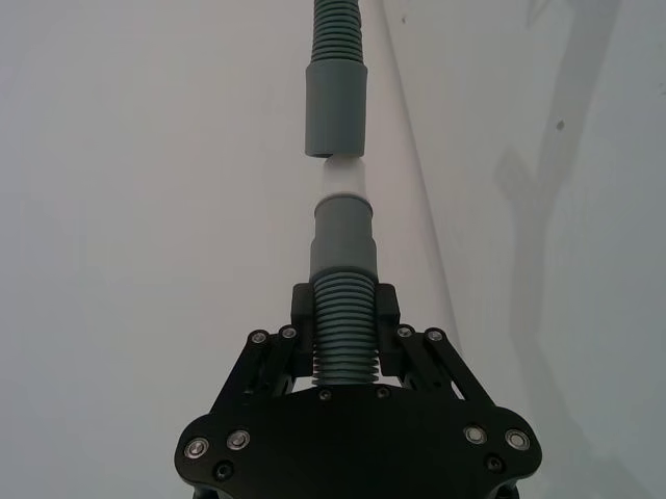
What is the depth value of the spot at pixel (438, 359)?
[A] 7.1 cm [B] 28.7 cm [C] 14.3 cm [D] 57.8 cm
[C] 14.3 cm
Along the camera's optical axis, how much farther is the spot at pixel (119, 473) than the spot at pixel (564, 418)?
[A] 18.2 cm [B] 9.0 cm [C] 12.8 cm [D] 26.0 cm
[C] 12.8 cm
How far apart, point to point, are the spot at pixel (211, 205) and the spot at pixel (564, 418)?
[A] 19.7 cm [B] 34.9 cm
[B] 34.9 cm
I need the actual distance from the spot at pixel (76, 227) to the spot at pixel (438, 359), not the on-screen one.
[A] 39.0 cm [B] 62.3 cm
[A] 39.0 cm
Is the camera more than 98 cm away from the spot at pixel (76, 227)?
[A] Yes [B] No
[B] No
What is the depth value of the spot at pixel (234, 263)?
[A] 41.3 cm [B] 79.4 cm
[A] 41.3 cm
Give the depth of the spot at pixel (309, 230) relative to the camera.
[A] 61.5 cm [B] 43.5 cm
[B] 43.5 cm
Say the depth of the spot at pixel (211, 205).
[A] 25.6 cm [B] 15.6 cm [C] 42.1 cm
[C] 42.1 cm
